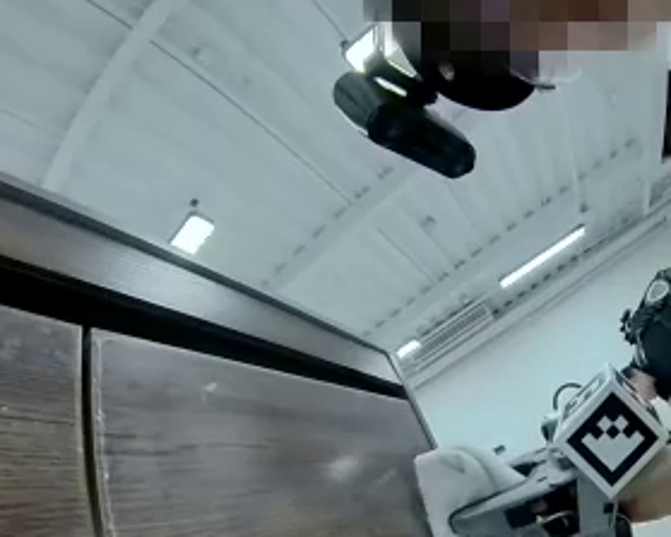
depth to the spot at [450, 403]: 4.877 m.
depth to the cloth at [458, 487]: 0.263 m.
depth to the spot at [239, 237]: 3.056 m.
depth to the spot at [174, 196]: 2.604 m.
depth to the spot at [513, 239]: 4.021 m.
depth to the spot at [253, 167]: 2.683 m.
